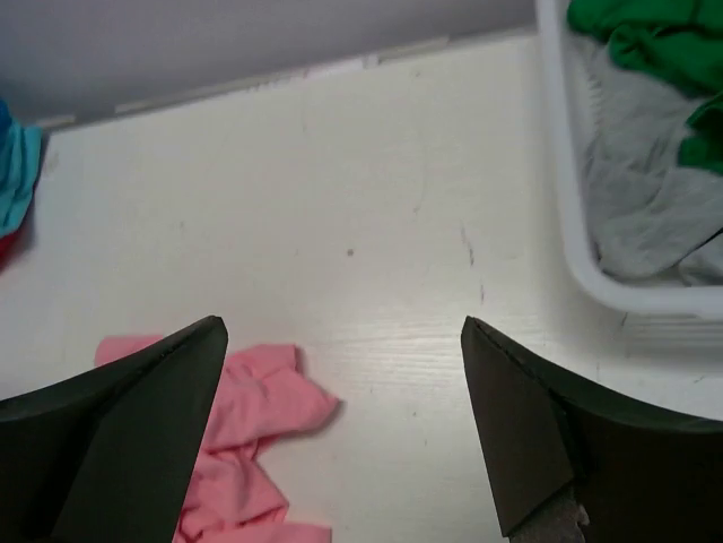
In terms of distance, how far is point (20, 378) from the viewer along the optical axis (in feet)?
1.634

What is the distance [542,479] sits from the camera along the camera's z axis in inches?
3.36

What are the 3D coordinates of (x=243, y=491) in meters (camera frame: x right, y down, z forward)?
(-0.095, 0.171, 0.353)

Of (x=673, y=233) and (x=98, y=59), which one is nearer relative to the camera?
(x=673, y=233)

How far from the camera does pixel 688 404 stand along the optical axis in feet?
0.996

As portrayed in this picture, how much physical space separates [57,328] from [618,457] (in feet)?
1.940

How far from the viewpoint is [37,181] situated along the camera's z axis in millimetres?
601

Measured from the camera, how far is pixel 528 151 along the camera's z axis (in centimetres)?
39.7

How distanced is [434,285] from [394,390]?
9.6cm

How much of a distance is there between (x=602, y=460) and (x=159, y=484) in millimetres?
93

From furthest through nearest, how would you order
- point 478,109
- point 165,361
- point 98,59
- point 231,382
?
point 98,59, point 478,109, point 231,382, point 165,361

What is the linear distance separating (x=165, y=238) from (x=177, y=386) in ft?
1.410

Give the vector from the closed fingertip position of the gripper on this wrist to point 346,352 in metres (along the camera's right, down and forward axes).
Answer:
(-0.007, 0.049, 0.241)

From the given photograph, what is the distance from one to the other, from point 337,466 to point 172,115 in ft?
1.529

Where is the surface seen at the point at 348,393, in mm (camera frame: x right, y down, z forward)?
(-11, 98, 379)

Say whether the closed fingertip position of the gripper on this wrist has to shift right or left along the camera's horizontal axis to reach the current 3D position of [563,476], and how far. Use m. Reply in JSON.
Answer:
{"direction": "right", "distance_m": 0.042}

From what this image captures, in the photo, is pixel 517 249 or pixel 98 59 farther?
pixel 98 59

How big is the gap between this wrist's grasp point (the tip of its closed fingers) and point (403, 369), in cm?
23.3

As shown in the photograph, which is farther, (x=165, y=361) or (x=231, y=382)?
(x=231, y=382)

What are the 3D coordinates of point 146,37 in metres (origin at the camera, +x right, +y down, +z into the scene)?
(-0.243, -0.270, 0.492)

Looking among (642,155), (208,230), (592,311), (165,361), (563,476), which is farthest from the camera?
(208,230)

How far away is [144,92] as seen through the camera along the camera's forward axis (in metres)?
0.578

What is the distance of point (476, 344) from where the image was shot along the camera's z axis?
134 mm

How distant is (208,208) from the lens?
0.491 m

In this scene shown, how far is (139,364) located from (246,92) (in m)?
0.505

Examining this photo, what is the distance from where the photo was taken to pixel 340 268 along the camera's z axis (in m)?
0.418

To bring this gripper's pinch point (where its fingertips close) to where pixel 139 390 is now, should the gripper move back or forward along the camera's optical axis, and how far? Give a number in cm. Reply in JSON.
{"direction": "back", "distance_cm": 5.7}
